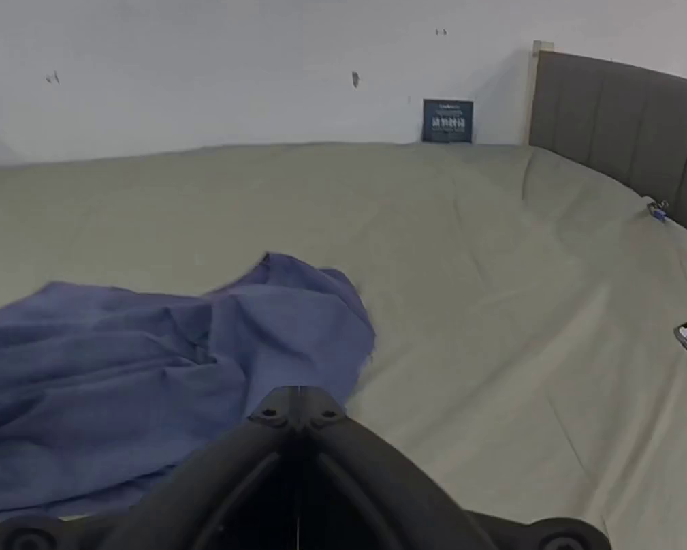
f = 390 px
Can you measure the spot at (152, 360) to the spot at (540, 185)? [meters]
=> 0.786 meters.
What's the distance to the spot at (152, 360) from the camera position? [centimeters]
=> 34.4 centimeters.
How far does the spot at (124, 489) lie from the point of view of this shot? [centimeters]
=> 24.2 centimeters.
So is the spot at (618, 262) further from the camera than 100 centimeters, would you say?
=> No.
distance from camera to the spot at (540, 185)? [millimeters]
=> 758 millimeters.
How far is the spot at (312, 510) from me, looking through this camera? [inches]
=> 3.5 inches.
